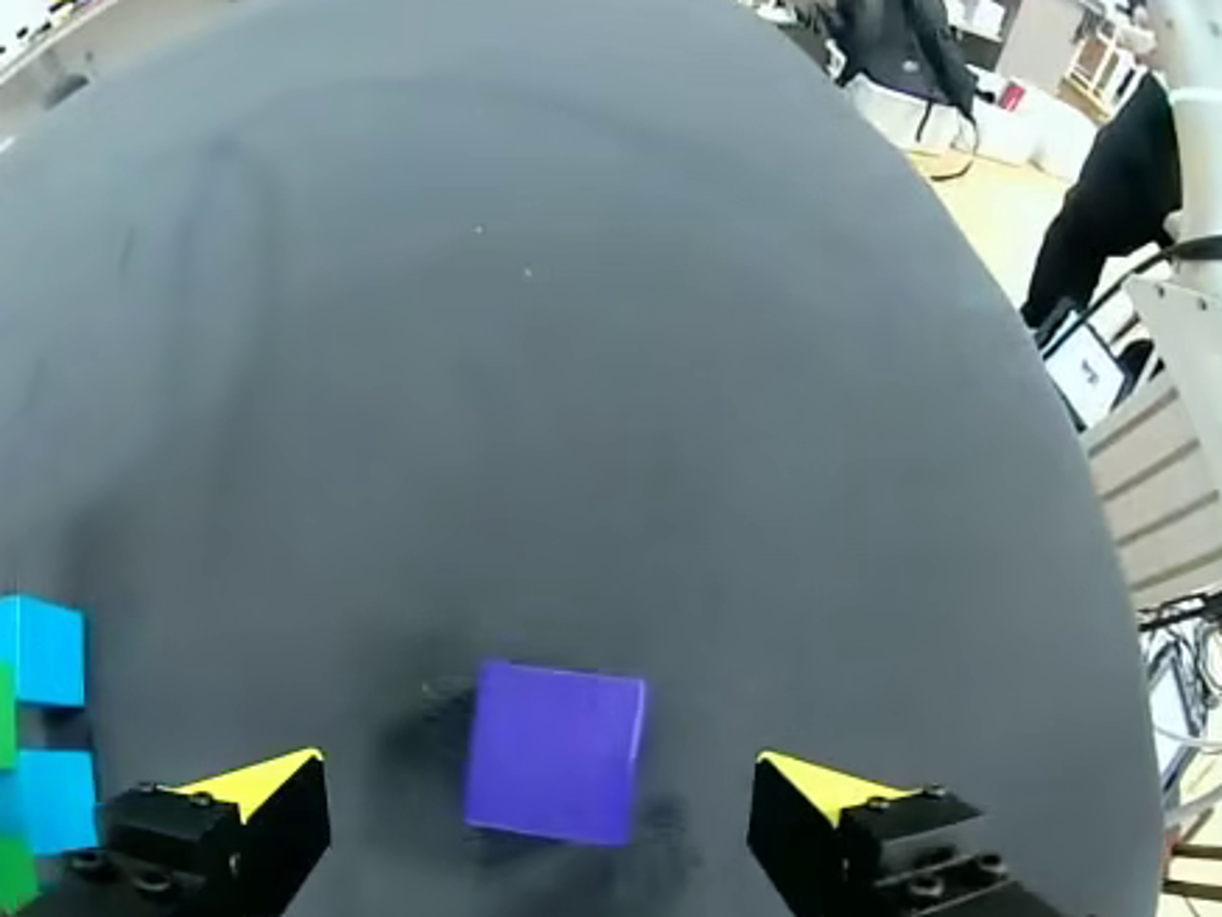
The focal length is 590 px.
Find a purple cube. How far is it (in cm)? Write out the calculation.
Position in the image: (555, 731)
Edges: (470, 744), (637, 762)
Apparent size = √((637 − 470)² + (762 − 744)²) = 168 px
Actual size ≈ 3.0 cm
Distance = focal length × actual size ÷ apparent size = 590 × 3.0 ÷ 168 = 10.5 cm
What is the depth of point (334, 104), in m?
0.21
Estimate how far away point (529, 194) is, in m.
0.18
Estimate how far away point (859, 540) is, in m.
0.14
